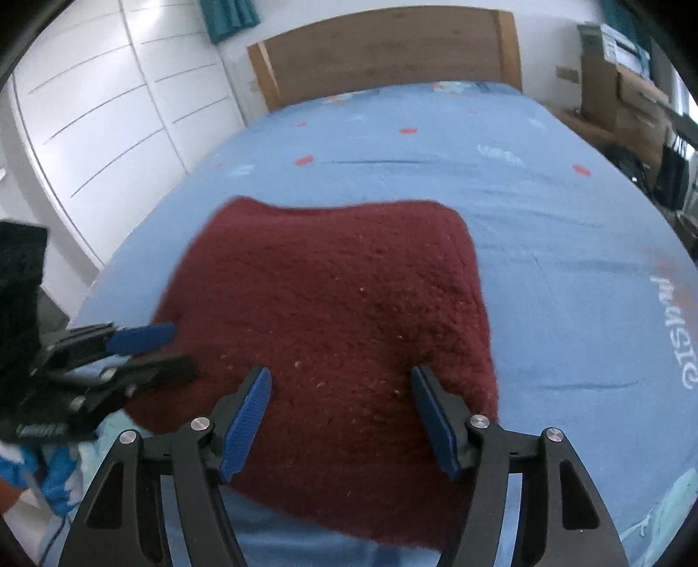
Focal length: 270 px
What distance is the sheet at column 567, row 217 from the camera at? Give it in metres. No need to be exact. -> 0.23 m
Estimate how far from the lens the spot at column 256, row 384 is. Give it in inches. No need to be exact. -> 4 in
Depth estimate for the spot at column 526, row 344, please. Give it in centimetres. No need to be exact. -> 16 cm
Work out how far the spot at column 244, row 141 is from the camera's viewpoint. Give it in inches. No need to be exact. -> 31 in
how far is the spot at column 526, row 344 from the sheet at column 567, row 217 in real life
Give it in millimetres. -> 200 mm
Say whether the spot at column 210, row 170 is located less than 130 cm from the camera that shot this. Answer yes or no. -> yes
